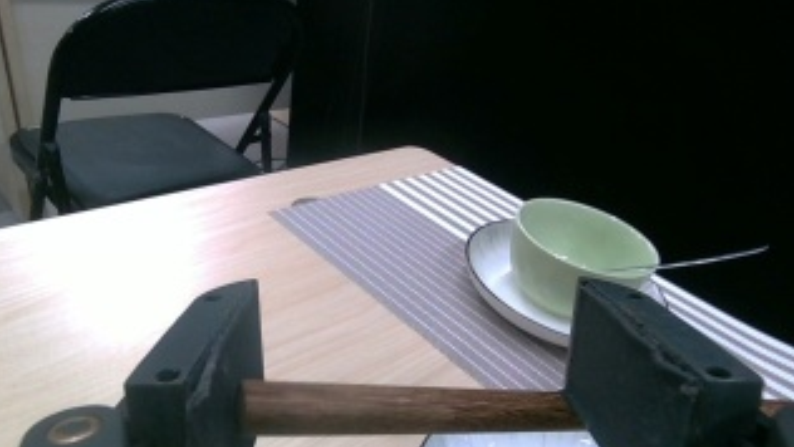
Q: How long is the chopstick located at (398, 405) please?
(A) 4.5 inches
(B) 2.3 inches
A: (B) 2.3 inches
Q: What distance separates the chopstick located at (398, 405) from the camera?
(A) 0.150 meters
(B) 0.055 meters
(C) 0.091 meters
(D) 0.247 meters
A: (C) 0.091 meters
